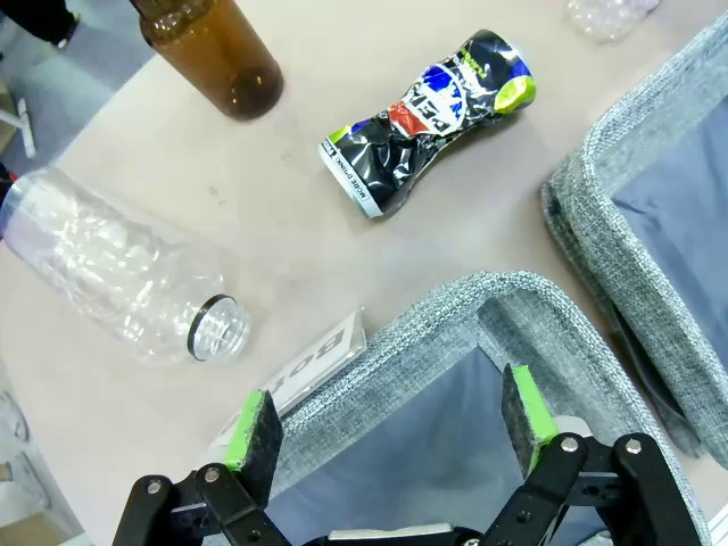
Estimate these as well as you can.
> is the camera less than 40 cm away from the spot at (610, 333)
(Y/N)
Y
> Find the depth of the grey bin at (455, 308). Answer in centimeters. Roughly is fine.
Roughly 17 cm
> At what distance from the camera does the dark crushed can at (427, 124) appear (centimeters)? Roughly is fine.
Roughly 21 cm
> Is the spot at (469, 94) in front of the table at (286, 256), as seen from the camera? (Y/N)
Y
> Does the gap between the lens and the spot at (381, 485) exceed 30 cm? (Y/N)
N
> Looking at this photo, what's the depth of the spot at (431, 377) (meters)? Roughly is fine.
Roughly 0.24 m
